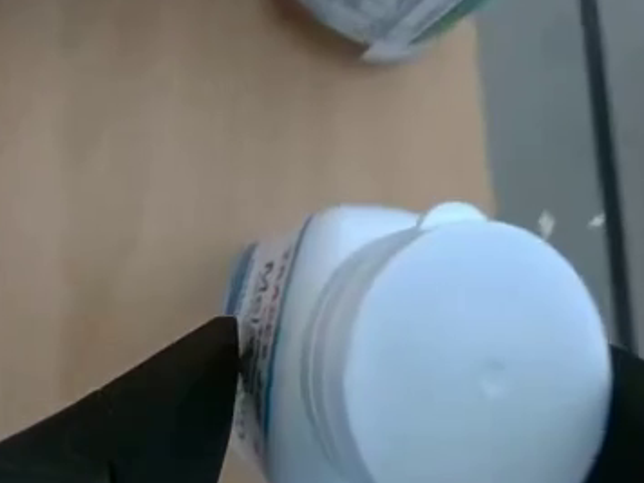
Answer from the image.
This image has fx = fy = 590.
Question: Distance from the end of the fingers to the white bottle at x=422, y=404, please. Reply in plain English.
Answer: About 1.6 in from the white bottle at x=422, y=404.

